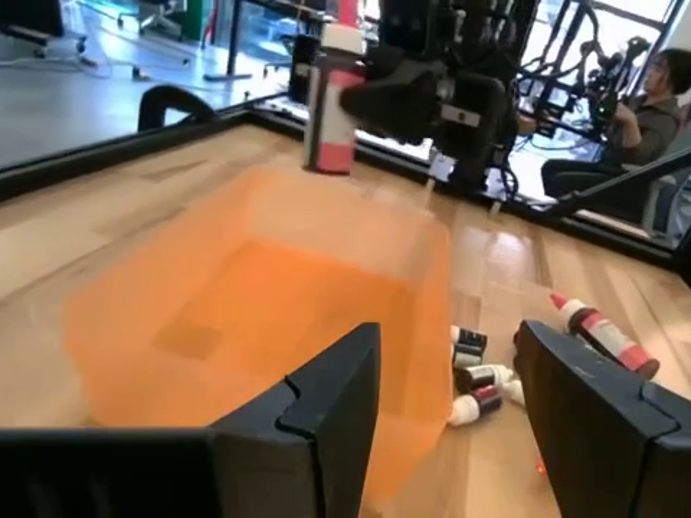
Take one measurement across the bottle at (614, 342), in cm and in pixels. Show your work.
True span ≈ 11.9 cm
Edge pixels: (551, 299), (657, 372)
Span in pixels = sqrt((657 - 551)^2 + (372 - 299)^2) = 129 px
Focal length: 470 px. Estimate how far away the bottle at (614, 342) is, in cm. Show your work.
Depth = focal length * true span / span in pixels = 470 * 11.9 / 129 = 43.4 cm
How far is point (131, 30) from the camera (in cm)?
411.6
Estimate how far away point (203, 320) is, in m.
0.324
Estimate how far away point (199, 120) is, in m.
0.632
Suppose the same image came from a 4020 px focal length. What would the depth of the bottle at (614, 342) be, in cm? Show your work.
Depth = focal length * true span / span in pixels = 4020 * 11.9 / 129 = 370.8 cm
